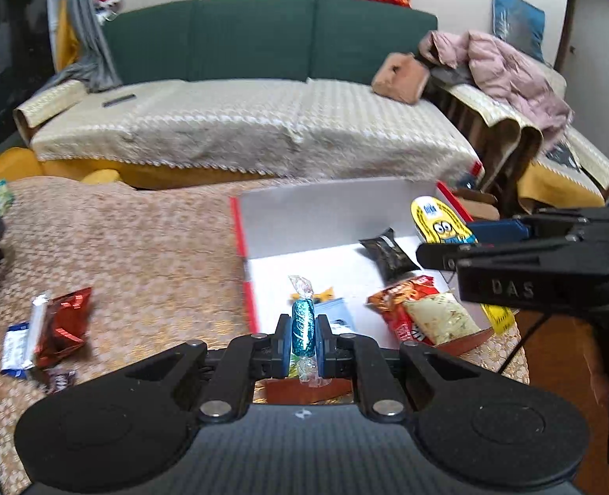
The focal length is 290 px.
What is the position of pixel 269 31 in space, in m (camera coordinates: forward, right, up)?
(1.151, -0.169, 1.053)

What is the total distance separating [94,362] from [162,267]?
164 millimetres

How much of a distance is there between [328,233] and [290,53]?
123.9cm

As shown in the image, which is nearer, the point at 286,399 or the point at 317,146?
the point at 286,399

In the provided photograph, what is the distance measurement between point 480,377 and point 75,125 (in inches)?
56.48

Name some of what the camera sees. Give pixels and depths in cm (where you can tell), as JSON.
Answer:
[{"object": "red foil packet", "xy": [64, 327], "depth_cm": 24.6}, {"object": "pack", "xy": [437, 221], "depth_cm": 19.4}, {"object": "red chip bag", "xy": [400, 319], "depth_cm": 31.1}, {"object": "covered sofa", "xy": [247, 119], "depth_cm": 88.2}, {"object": "blue packet", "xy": [337, 312], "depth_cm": 31.6}, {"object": "blue-white bar", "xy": [19, 347]}]

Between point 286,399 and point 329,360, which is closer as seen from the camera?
point 329,360

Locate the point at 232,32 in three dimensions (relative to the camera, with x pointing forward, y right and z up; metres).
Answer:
(1.149, -0.357, 1.070)

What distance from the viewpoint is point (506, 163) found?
1.01 meters

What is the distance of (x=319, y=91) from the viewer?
3.676ft

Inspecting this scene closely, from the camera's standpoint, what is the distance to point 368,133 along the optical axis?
2.909 ft

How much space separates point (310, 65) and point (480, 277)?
4.783 feet

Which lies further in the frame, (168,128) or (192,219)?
(168,128)

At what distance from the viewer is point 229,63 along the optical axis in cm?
124.2

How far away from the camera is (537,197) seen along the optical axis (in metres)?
0.95

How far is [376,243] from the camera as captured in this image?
0.39 metres

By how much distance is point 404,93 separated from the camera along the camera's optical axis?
1.08 m

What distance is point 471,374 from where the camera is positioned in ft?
0.23
